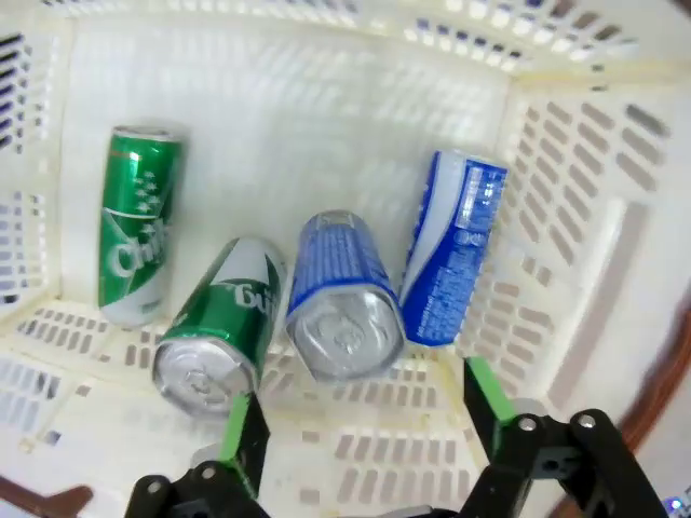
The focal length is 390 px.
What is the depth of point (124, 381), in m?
0.22
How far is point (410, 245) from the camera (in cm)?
26.4
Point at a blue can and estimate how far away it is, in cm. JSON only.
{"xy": [340, 295], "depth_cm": 15.4}
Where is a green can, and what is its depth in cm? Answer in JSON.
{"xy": [135, 227], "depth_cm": 22.0}
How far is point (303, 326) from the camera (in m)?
0.16
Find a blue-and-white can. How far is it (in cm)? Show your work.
Location: (454, 246)
Edges: (413, 241), (483, 259)
Apparent size = sqrt((483 - 413)^2 + (259 - 241)^2) = 72 px
Physical size ≈ 4.8 cm
Distance from the camera = focal length * physical size / apparent size = 390 * 4.8 / 72 = 26.0 cm
